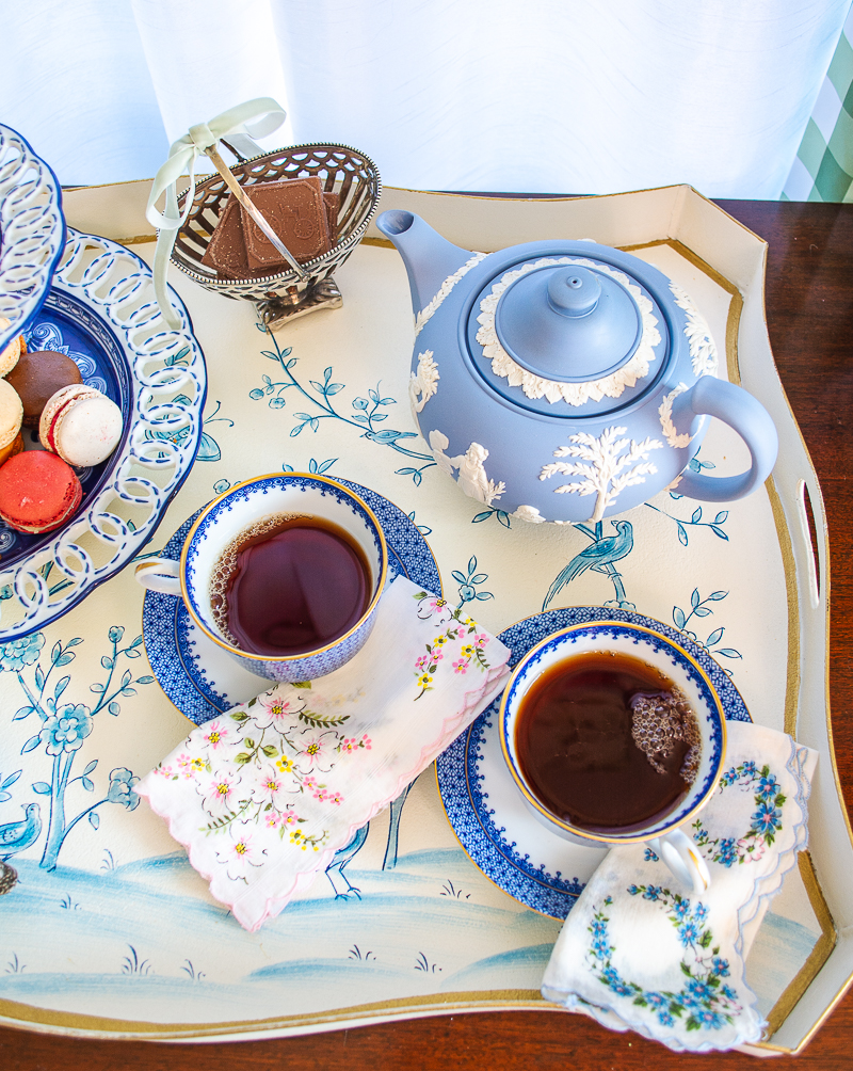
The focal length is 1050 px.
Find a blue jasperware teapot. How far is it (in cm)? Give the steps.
Location: (566, 377)
Edges: (376, 223), (766, 477)
Size in pixels = √((766 − 376)² + (477 − 223)²) = 465 px
Physical size ≈ 20.0 cm
Depth = focal length × physical size / size in pixels = 1050 × 20.0 / 465 = 45.2 cm
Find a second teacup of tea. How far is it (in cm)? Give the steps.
Location: (615, 739)
Edges: (549, 636), (707, 884)
Size in pixels = √((707 − 549)² + (884 − 636)²) = 294 px
Physical size ≈ 12.4 cm
Depth = focal length × physical size / size in pixels = 1050 × 12.4 / 294 = 44.3 cm
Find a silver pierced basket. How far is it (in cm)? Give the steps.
Location: (317, 270)
Edges: (195, 281), (374, 170)
Size in pixels = √((374 − 195)² + (281 − 170)²) = 211 px
Physical size ≈ 11.7 cm
Depth = focal length × physical size / size in pixels = 1050 × 11.7 / 211 = 58.2 cm
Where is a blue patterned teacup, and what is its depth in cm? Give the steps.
Location: (688, 688)
Edges: (570, 627), (705, 886)
Size in pixels = √((705 − 570)² + (886 − 627)²) = 292 px
Physical size ≈ 12.0 cm
Depth = focal length × physical size / size in pixels = 1050 × 12.0 / 292 = 43.2 cm
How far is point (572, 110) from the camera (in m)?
0.70
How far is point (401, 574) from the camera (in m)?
0.51
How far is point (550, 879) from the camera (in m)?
0.44
